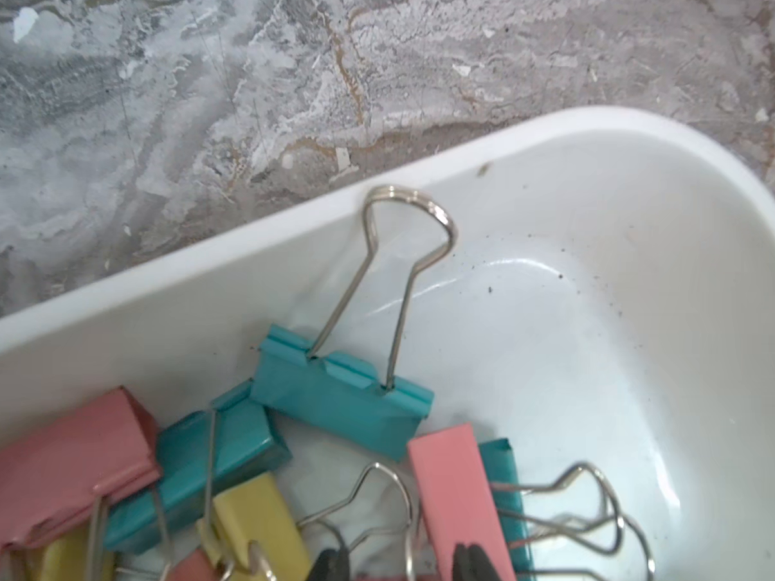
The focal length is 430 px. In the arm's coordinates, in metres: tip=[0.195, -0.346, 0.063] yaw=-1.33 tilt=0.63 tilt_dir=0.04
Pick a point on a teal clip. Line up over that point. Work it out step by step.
Teal clip: pixel (328, 392)
Where the gripper would land: (380, 501)
Error right in the image ~ -0.017 m
Error up in the image ~ 0.034 m
Image right, in the arm's axes = (cos(yaw), sin(yaw)) = (cos(-1.33), sin(-1.33)) = (0.238, -0.971)
Image up, in the arm's axes = (-sin(yaw), cos(yaw)) = (0.971, 0.238)
Move = error right * image right + error up * image up = -0.017 * (0.238, -0.971) + 0.034 * (0.971, 0.238) = (0.029, 0.025) m
Goal = tip + move = (0.195, -0.346) + (0.029, 0.025) = (0.224, -0.321) m
Length of the move = sqrt(0.029**2 + 0.025**2) = 0.038 m
Lined up before the move (within 0.02 m)? 0.038 >= 0.02, so no
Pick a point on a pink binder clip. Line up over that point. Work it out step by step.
Pink binder clip: pixel (456, 496)
Where the gripper would land: (380, 501)
Error right in the image ~ 0.018 m
Error up in the image ~ 0.007 m
Image right, in the arm's axes = (cos(yaw), sin(yaw)) = (cos(-1.33), sin(-1.33)) = (0.238, -0.971)
Image up, in the arm's axes = (-sin(yaw), cos(yaw)) = (0.971, 0.238)
Move = error right * image right + error up * image up = 0.018 * (0.238, -0.971) + 0.007 * (0.971, 0.238) = (0.011, -0.016) m
Goal = tip + move = (0.195, -0.346) + (0.011, -0.016) = (0.206, -0.362) m
Length of the move = sqrt(0.011**2 + (-0.016)**2) = 0.019 m
Lined up before the move (within 0.02 m)? 0.019 < 0.02, so yes
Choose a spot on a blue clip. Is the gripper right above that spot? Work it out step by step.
Blue clip: pixel (251, 450)
Where the gripper would land: (380, 501)
Error right in the image ~ -0.039 m
Error up in the image ~ 0.019 m
Image right, in the arm's axes = (cos(yaw), sin(yaw)) = (cos(-1.33), sin(-1.33)) = (0.238, -0.971)
Image up, in the arm's axes = (-sin(yaw), cos(yaw)) = (0.971, 0.238)
Move = error right * image right + error up * image up = -0.039 * (0.238, -0.971) + 0.019 * (0.971, 0.238) = (0.009, 0.042) m
Goal = tip + move = (0.195, -0.346) + (0.009, 0.042) = (0.204, -0.304) m
Length of the move = sqrt(0.009**2 + 0.042**2) = 0.043 m
Lined up (within 0.02 m)? 0.043 >= 0.02, so no
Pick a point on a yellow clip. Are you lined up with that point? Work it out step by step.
Yellow clip: pixel (53, 563)
Where the gripper would land: (380, 501)
Error right in the image ~ -0.088 m
Error up in the image ~ -0.007 m
Image right, in the arm's axes = (cos(yaw), sin(yaw)) = (cos(-1.33), sin(-1.33)) = (0.238, -0.971)
Image up, in the arm's axes = (-sin(yaw), cos(yaw)) = (0.971, 0.238)
Move = error right * image right + error up * image up = -0.088 * (0.238, -0.971) + (-0.007) * (0.971, 0.238) = (-0.028, 0.084) m
Goal = tip + move = (0.195, -0.346) + (-0.028, 0.084) = (0.167, -0.262) m
Length of the move = sqrt((-0.028)**2 + 0.084**2) = 0.089 m
Lined up (within 0.02 m)? 0.089 >= 0.02, so no
